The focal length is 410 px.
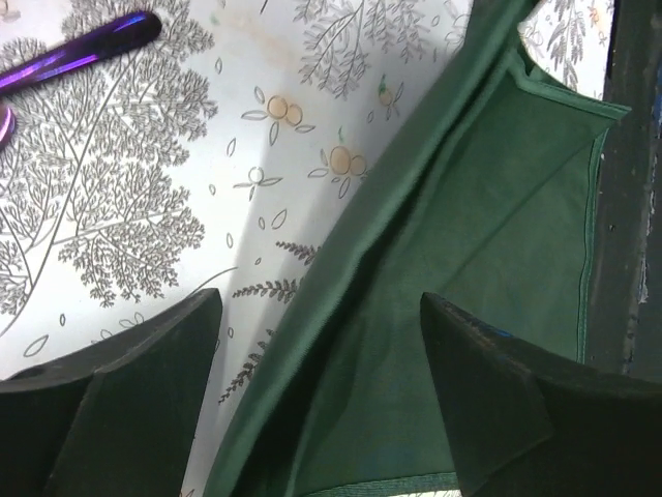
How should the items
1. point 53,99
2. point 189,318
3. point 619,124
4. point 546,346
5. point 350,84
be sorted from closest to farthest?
point 189,318, point 53,99, point 350,84, point 546,346, point 619,124

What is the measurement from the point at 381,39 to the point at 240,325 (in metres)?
0.152

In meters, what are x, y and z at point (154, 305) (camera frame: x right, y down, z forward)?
(-0.063, 0.020, 0.152)

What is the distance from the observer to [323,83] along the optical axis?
0.185m

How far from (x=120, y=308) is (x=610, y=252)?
0.318m

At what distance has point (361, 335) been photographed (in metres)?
0.189

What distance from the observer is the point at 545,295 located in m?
0.252

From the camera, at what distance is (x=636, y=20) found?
0.307 m

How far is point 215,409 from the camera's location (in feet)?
0.533

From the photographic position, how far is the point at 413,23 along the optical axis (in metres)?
0.208

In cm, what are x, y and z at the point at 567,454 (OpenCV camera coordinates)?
(3.7, 3.0, 6.0)

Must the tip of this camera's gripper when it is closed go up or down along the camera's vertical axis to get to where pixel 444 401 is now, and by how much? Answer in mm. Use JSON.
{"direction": "down", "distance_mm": 25}

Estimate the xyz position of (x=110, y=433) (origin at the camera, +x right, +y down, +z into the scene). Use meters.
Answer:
(-0.039, 0.033, 0.073)

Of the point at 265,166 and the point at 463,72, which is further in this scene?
the point at 265,166

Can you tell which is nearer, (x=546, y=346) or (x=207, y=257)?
(x=207, y=257)

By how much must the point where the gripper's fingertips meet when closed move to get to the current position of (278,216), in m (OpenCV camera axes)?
(-0.018, -0.033, 0.025)

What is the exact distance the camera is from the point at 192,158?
0.520ft

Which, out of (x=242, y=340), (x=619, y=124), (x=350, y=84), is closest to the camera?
(x=242, y=340)

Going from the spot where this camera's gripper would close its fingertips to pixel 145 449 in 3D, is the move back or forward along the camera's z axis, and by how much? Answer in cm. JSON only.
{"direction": "back", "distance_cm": 6.2}

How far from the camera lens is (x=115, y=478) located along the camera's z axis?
0.076 m

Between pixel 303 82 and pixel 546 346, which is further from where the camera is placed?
pixel 546 346

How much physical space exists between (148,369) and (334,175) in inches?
4.88

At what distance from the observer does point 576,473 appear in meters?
0.061

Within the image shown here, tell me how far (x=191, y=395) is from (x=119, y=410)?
0.042 metres

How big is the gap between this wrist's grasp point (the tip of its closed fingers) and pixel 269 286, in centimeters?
3.2

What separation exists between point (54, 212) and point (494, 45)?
0.154 meters

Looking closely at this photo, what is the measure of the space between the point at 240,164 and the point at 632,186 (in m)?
0.302
